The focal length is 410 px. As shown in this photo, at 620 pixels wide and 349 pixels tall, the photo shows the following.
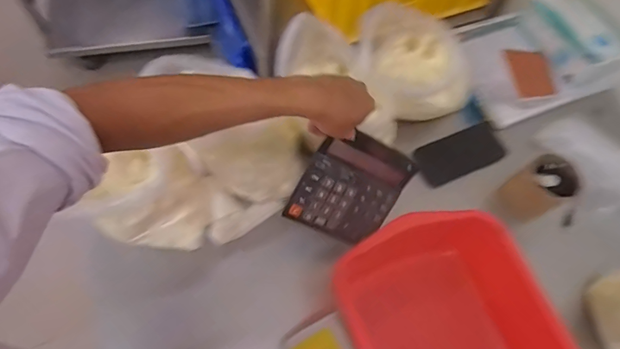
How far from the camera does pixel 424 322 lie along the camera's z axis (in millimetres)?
555

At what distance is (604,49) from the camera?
0.808 meters

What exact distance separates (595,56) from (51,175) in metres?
0.939

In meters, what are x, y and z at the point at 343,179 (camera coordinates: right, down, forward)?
(0.046, 0.008, 0.566)

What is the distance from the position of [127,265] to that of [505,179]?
0.669 meters

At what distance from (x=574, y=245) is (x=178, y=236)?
0.681m

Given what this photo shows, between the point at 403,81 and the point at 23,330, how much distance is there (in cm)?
64.6

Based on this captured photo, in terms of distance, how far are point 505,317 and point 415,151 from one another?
1.093 ft

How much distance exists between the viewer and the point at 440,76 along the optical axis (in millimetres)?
699

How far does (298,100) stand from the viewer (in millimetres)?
414

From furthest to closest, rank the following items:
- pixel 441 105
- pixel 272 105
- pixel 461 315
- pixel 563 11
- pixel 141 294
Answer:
1. pixel 563 11
2. pixel 441 105
3. pixel 141 294
4. pixel 461 315
5. pixel 272 105

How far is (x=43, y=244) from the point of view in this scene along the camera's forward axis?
1.717 ft

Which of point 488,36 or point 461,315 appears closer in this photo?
point 461,315

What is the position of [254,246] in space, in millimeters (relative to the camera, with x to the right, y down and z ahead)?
(-90, 116, 656)

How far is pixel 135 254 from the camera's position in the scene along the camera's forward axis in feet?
1.960

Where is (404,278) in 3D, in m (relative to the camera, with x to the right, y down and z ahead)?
(0.131, 0.146, 0.574)

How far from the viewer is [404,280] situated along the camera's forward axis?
0.574m

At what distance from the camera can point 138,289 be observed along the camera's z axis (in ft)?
1.971

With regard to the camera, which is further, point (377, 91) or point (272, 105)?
point (377, 91)

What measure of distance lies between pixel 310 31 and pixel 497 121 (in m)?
0.445

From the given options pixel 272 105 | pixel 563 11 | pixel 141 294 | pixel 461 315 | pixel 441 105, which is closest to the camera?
pixel 272 105

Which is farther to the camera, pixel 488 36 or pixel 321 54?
pixel 488 36

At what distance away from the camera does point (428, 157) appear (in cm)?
76.9
